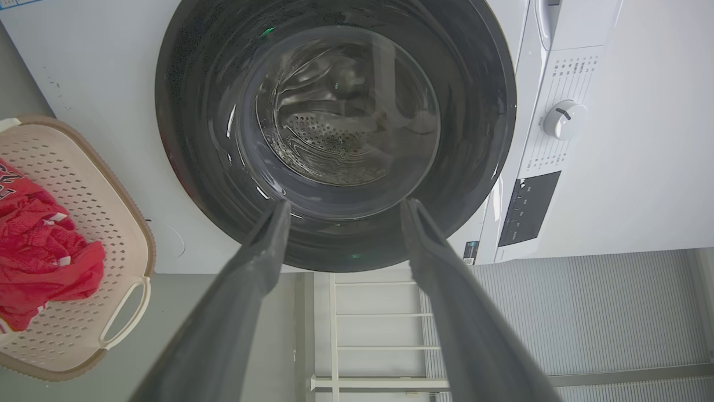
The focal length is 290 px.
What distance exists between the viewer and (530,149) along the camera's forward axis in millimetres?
445

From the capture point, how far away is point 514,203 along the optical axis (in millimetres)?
500

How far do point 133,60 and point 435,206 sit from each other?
0.497m

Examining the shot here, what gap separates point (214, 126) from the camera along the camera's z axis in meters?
0.404

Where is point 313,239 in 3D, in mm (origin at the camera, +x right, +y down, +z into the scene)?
(-77, 68, 504)

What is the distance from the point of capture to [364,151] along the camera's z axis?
0.502 m

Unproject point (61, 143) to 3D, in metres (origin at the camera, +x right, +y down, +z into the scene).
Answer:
(-0.389, -0.075, 0.347)

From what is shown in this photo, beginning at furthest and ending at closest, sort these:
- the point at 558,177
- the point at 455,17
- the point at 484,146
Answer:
1. the point at 558,177
2. the point at 484,146
3. the point at 455,17

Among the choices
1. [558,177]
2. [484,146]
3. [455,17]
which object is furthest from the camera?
[558,177]

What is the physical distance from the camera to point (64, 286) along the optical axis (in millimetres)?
399

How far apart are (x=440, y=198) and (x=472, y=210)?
52mm

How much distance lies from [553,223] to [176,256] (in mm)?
776

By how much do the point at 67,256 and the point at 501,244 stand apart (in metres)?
0.717

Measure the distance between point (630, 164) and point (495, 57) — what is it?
0.389m

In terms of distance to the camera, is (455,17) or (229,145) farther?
(229,145)

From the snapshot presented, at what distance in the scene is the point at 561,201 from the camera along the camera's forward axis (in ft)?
1.771

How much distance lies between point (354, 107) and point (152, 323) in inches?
26.33

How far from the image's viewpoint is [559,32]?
0.353 m

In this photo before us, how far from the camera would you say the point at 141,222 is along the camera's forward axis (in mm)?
455

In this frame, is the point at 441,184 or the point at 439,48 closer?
the point at 439,48

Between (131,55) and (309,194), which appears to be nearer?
(131,55)

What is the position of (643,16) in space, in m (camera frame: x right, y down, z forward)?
(0.404, -0.260, 0.373)

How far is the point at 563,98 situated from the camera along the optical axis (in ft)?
1.328
